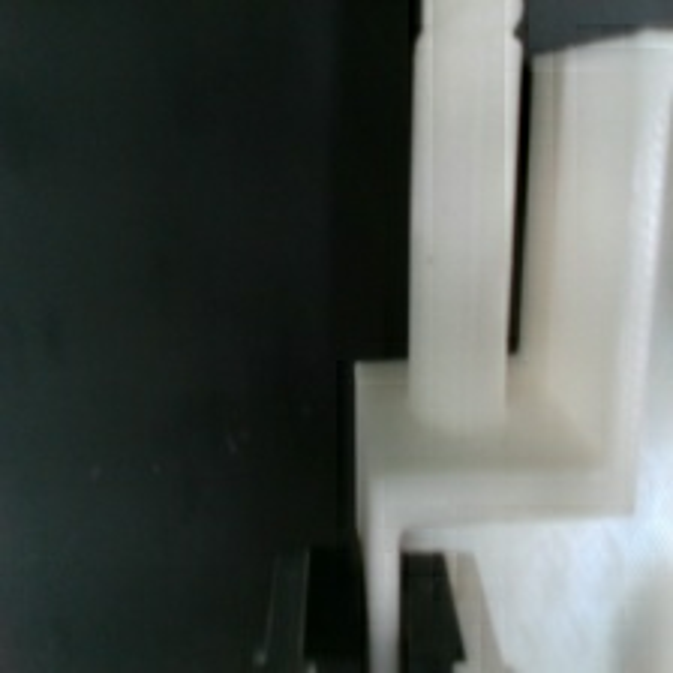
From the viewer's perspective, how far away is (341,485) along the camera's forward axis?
108 millimetres

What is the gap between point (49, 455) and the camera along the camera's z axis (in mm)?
105

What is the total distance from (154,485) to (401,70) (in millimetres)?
74

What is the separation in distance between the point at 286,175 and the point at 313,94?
0.011 metres

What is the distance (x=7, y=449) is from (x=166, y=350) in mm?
38

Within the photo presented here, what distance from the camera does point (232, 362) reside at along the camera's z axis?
0.103 m

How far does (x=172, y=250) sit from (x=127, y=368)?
1.8 centimetres

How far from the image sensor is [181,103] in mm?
94

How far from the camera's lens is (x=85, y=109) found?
0.307 feet

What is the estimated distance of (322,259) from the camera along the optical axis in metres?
0.100

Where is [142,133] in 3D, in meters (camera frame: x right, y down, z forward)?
(-0.039, -0.022, 0.095)

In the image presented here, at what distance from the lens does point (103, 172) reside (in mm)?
96

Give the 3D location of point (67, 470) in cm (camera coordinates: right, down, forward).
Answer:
(-6.1, 1.7, 10.6)

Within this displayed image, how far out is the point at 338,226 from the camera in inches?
3.89

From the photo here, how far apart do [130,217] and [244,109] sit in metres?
0.027

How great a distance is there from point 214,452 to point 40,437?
0.038 m

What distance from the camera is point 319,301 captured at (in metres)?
0.101

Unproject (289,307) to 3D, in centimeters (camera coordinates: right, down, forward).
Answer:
(-1.1, -0.3, 10.1)
